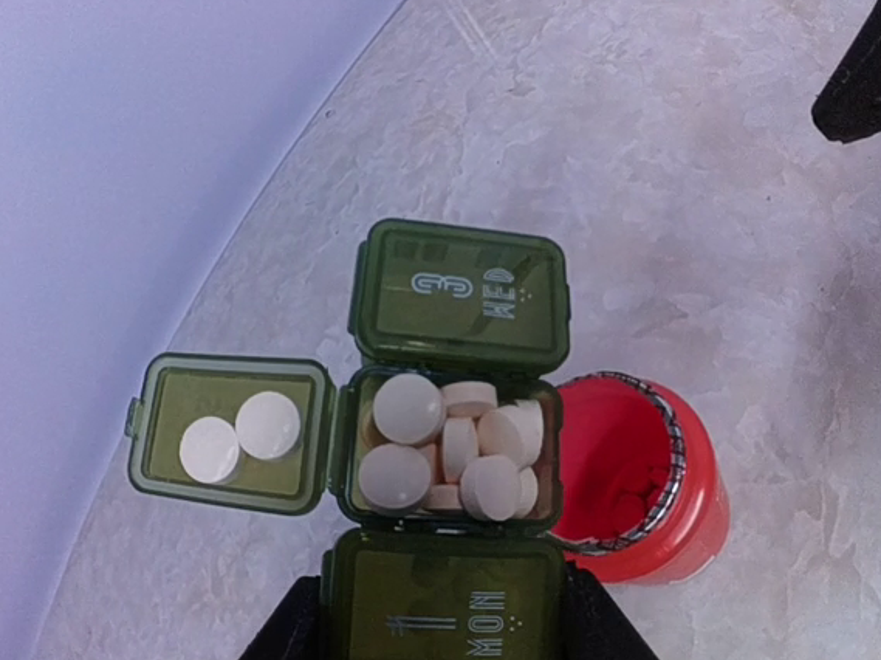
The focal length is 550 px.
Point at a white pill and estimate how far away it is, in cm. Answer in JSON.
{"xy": [407, 408], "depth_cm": 9.2}
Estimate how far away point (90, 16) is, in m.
0.35
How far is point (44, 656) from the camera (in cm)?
38.3
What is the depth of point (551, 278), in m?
0.11
